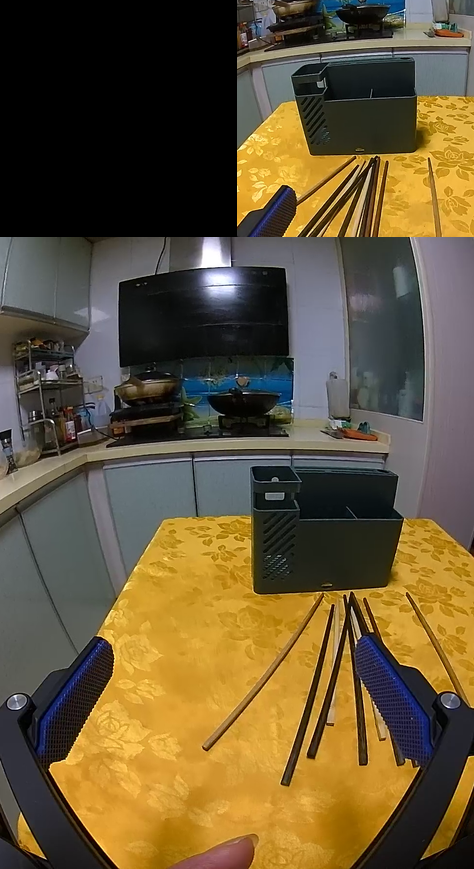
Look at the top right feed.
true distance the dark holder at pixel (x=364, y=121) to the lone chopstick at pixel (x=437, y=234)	0.22 meters
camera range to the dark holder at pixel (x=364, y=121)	0.39 meters
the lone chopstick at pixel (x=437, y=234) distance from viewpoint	0.24 meters
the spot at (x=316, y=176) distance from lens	0.38 meters
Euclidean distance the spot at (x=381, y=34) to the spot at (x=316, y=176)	1.00 meters
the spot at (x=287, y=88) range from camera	1.22 meters
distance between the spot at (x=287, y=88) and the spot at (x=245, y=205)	0.96 meters
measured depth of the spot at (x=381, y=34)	1.18 meters
